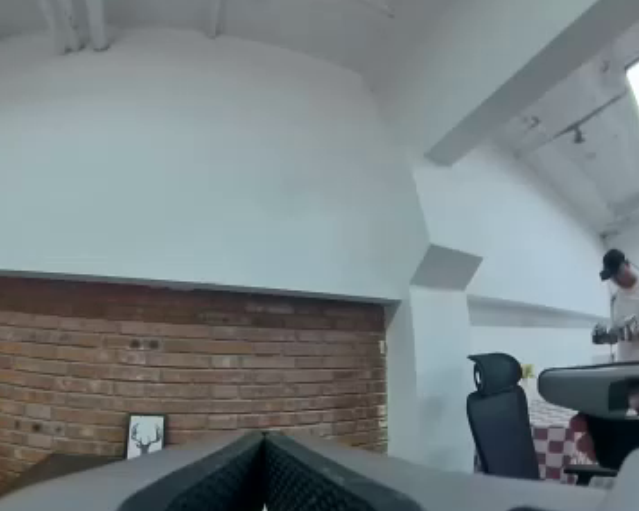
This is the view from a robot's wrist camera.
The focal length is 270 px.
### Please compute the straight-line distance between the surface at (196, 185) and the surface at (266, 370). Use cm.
about 80.0 centimeters

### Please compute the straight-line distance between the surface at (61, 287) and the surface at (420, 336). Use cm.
about 150.9 centimeters

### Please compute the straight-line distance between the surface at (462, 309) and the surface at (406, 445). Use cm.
about 70.9 centimeters

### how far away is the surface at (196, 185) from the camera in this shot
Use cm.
about 100.5 centimeters

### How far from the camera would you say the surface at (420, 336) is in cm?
about 115.7 centimeters

